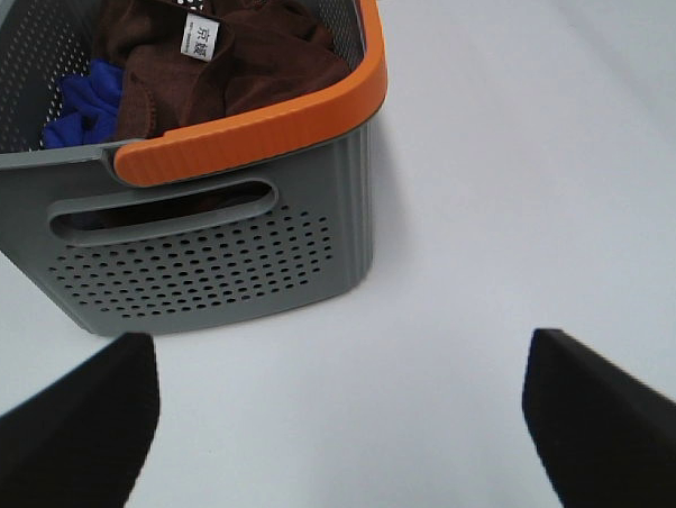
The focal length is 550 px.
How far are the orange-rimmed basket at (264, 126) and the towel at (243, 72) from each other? Just about 0.219 meters.
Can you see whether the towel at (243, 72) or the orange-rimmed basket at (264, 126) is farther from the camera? The towel, by depth.
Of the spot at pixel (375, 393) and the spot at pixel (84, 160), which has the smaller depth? The spot at pixel (84, 160).
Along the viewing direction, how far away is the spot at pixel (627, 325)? Roughly 0.392 meters.
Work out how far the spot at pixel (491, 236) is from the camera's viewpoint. Around 0.448 meters.
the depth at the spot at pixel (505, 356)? The spot at pixel (505, 356) sits about 0.387 meters away.
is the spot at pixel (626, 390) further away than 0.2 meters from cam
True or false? False
